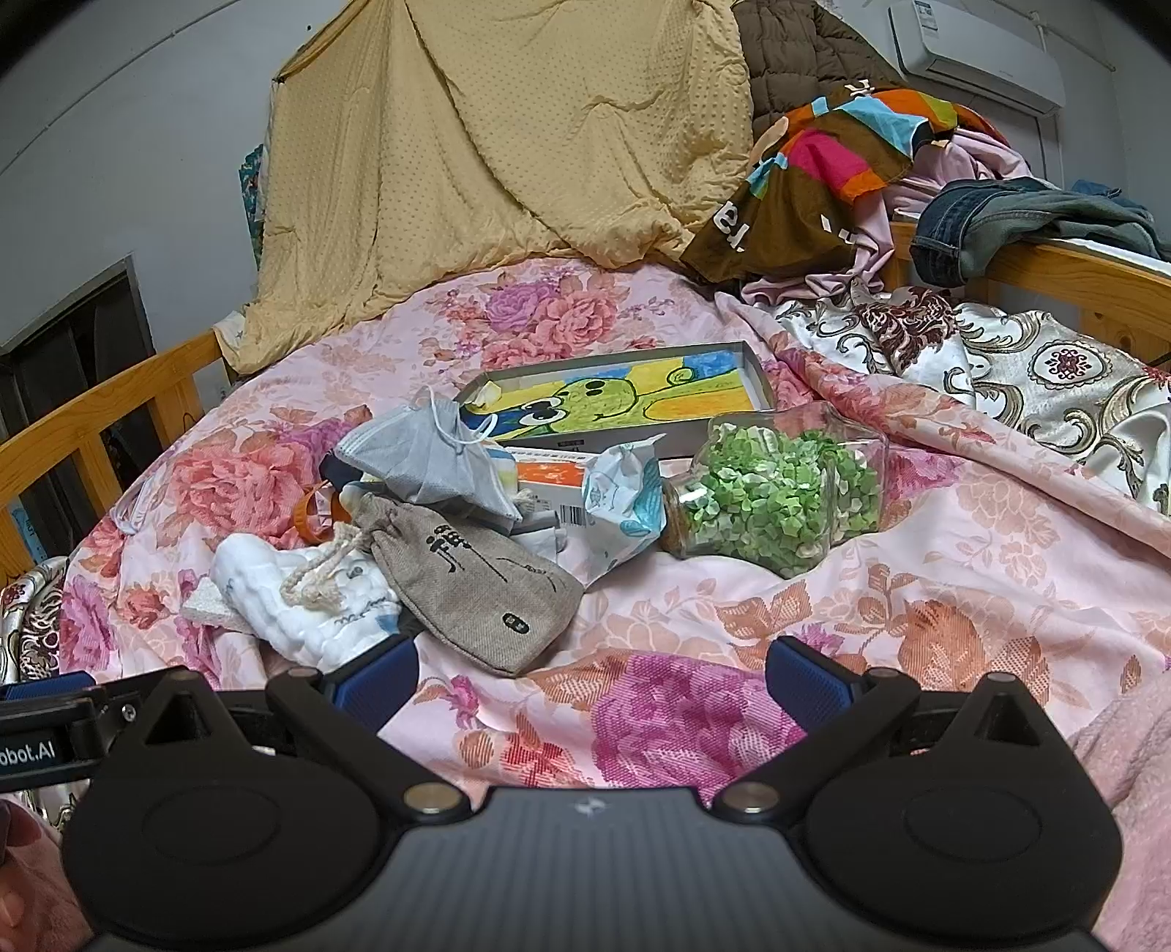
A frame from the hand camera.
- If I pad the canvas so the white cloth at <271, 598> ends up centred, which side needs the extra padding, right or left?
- left
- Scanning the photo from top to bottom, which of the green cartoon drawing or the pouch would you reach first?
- the green cartoon drawing
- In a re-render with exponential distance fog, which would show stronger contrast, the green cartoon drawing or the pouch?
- the pouch
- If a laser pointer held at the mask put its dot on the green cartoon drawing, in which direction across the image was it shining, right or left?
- right
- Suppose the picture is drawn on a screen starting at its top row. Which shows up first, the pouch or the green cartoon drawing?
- the green cartoon drawing
